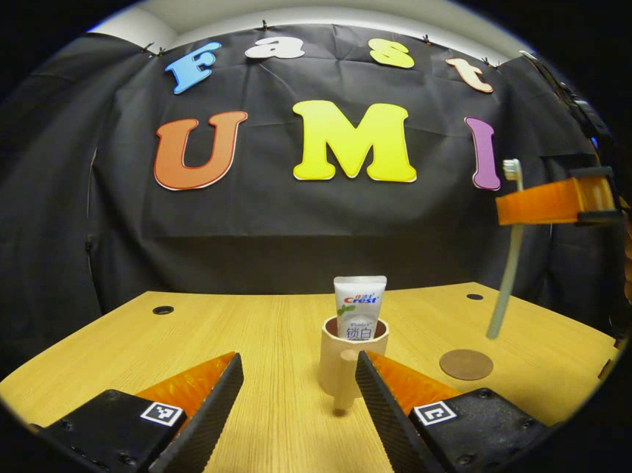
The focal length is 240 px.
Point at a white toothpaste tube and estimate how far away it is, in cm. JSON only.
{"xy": [359, 290], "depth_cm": 19.1}
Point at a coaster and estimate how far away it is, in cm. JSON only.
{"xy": [464, 363], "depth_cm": 25.5}
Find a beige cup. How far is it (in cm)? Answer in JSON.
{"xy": [339, 349], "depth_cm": 21.1}
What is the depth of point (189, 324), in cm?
42.5
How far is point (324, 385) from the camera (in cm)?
24.0
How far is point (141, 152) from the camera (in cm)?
52.3
